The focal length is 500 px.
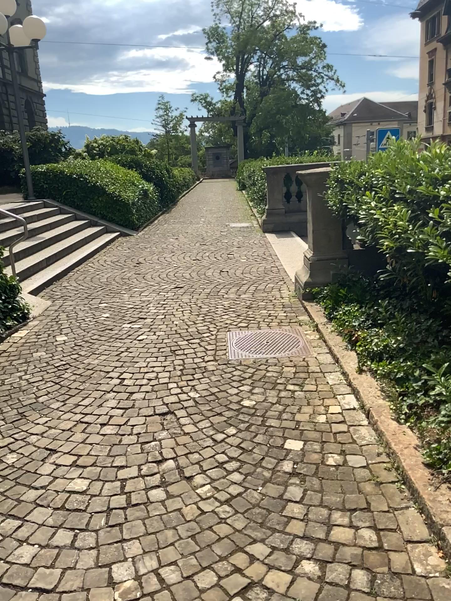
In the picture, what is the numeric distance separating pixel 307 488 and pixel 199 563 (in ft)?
2.18

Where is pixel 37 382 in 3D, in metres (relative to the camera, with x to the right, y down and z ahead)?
(-1.41, 0.67, 3.76)

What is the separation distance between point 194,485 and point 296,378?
141cm

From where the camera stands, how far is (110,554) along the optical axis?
2029mm

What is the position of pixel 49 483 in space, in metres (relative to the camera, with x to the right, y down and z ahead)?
(-0.88, 0.95, 2.51)

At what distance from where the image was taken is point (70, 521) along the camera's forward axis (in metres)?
2.23

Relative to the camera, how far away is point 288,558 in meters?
1.97

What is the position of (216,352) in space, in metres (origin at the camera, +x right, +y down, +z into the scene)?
(-0.07, 0.50, 4.24)

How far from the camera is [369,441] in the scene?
2740 millimetres

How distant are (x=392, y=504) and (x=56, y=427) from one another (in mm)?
1969

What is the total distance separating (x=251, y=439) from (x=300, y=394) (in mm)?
650

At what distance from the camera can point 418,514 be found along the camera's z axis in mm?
2135

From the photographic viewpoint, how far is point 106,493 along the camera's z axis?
7.93 feet

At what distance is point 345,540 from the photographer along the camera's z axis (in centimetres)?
205

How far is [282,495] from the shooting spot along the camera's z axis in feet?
7.70

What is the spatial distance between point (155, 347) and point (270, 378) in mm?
1251

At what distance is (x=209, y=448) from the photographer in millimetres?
2781
